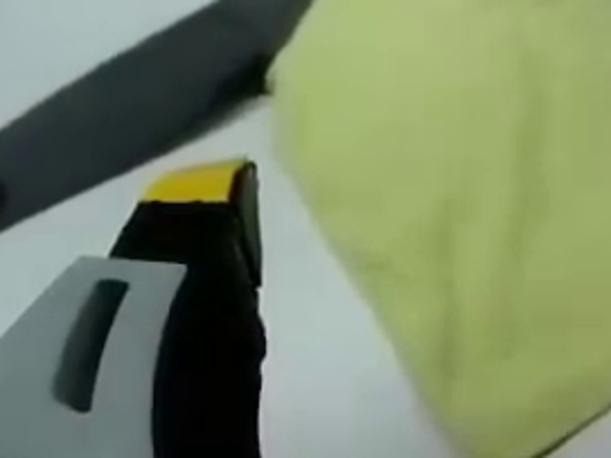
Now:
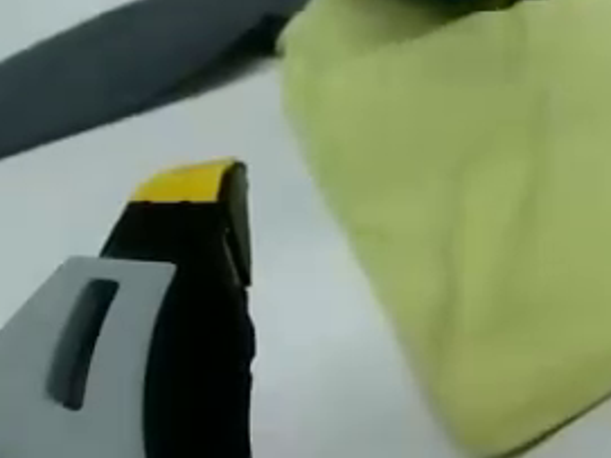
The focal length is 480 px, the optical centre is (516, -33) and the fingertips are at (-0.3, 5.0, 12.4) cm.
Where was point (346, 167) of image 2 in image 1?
[342, 196]
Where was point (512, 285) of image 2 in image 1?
[514, 294]
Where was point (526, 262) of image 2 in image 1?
[527, 271]
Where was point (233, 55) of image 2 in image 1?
[221, 100]
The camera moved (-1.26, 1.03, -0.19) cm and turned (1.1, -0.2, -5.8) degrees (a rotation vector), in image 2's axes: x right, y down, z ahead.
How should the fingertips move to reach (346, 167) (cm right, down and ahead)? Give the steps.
In image 1: (342, 196)
Lens distortion: too large to triangulate
Depth ~ 20.1 cm
Right of the camera ~ -8.0 cm
Down from the camera ~ 9.4 cm
Offset = (right, down, depth) - fingertips = (-8.0, 9.4, 20.1) - (-0.3, 5.0, 12.4) = (-7.7, 4.4, 7.7) cm
Between the fingers? no
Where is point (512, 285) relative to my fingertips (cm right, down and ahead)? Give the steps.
In image 1: (514, 294)
Lens distortion: too large to triangulate
Depth ~ 15.9 cm
Right of the camera ~ -0.1 cm
Down from the camera ~ 12.5 cm
Offset = (right, down, depth) - fingertips = (-0.1, 12.5, 15.9) - (-0.3, 5.0, 12.4) = (0.2, 7.5, 3.5) cm
Between the fingers? no
